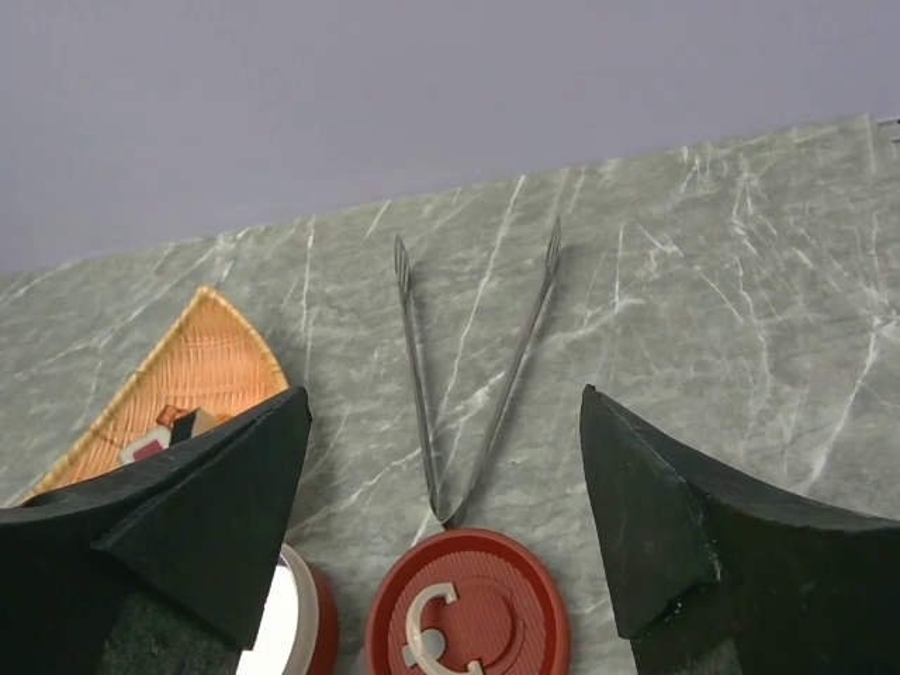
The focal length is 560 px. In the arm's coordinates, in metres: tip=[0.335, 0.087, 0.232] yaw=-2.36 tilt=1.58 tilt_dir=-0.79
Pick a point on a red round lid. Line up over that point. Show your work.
Red round lid: pixel (467, 603)
Spot straight below the gripper: (554, 604)
Offset right in the image ≈ -0.050 m
Offset up in the image ≈ 0.005 m
Image right, in the arm's axes = (cos(yaw), sin(yaw)) = (cos(-2.36), sin(-2.36)) = (-0.710, -0.704)
Image up, in the arm's axes = (-sin(yaw), cos(yaw)) = (0.704, -0.710)
Move = offset right · image right + offset up · image up = -0.050 · (-0.710, -0.704) + 0.005 · (0.704, -0.710) = (0.039, 0.032) m
Goal = tip + move = (0.335, 0.087) + (0.039, 0.032) = (0.374, 0.119) m
Distance to move = √(0.039² + 0.032²) = 0.050 m
Lined up before the move (within 0.02 m)? 0.050 ≥ 0.02, so no
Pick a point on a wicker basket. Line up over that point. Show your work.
Wicker basket: pixel (211, 364)
Spot straight below the gripper: (554, 604)
Offset right in the image ≈ -0.272 m
Offset up in the image ≈ 0.203 m
Image right, in the arm's axes = (cos(yaw), sin(yaw)) = (cos(-2.36), sin(-2.36)) = (-0.710, -0.704)
Image up, in the arm's axes = (-sin(yaw), cos(yaw)) = (0.704, -0.710)
Move = offset right · image right + offset up · image up = -0.272 · (-0.710, -0.704) + 0.203 · (0.704, -0.710) = (0.336, 0.047) m
Goal = tip + move = (0.335, 0.087) + (0.336, 0.047) = (0.671, 0.134) m
Distance to move = √(0.336² + 0.047²) = 0.339 m
Lined up before the move (within 0.02 m)? 0.339 ≥ 0.02, so no
